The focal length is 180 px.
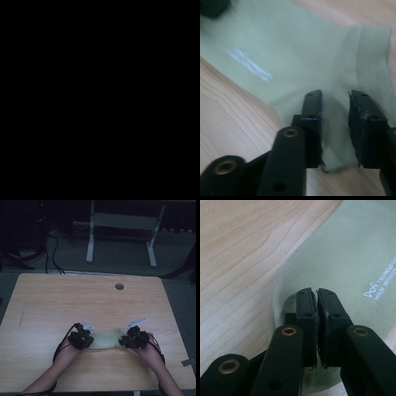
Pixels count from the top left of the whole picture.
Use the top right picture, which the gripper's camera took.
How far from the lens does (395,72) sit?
118 millimetres

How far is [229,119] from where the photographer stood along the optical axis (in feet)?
0.449

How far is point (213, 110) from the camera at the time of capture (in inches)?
5.59

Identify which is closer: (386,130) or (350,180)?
(386,130)

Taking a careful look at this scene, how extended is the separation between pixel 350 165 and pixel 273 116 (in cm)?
5.9

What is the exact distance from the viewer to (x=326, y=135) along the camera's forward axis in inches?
3.84

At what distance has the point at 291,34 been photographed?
0.447ft

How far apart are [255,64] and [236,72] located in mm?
15

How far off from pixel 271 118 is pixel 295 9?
0.293 ft

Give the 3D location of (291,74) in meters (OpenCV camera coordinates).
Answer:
(-0.004, -0.016, 0.123)

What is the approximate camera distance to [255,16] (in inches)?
5.91

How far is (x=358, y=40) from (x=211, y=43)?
116 mm

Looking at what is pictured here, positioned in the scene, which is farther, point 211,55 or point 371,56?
point 211,55

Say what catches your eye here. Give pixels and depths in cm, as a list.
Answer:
- sock (300,52): 12.8 cm

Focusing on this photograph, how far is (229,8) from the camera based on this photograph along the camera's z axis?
0.527 ft

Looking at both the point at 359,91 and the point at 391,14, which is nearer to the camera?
the point at 359,91

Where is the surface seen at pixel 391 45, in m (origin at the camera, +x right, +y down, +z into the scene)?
(0.071, -0.040, 0.127)

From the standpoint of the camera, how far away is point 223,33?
0.153m
